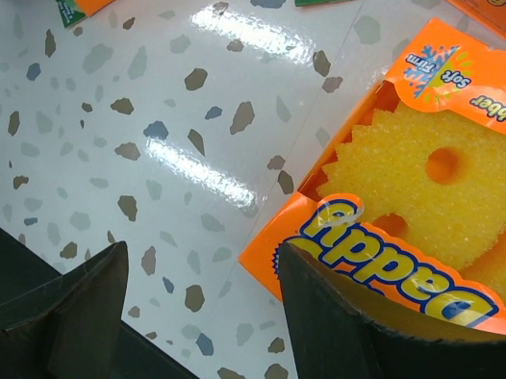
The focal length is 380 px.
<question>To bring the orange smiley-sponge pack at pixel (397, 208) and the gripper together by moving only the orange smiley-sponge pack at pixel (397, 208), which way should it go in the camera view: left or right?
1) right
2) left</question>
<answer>2) left</answer>
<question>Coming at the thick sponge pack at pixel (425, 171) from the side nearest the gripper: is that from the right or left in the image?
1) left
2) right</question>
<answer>1) left</answer>
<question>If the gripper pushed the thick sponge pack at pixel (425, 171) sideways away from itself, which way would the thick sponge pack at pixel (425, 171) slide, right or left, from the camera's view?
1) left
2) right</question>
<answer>2) right</answer>
